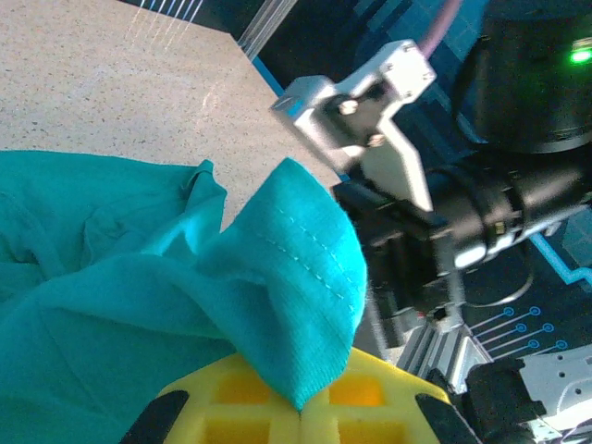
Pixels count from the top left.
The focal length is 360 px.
### From this vantage point, how far off is the surface at x=26, y=98? I need it in centimetres. No need to be exact.
About 35 centimeters.

### How far off is the surface at x=511, y=115 from whoever took this picture? I need it in centimetres. No need to be exact.
Somewhere near 16 centimeters.

### Report the depth value at the surface at x=512, y=389. I need it in centimetres. No need to be exact.
I'd estimate 39 centimeters.

### Is the surface at x=310, y=344 nearer to the point the photo was taken from than the surface at x=532, y=116? Reply YES or NO.
YES

### Which one is closer up, the surface at x=482, y=90 or the surface at x=416, y=92?
Looks like the surface at x=416, y=92.

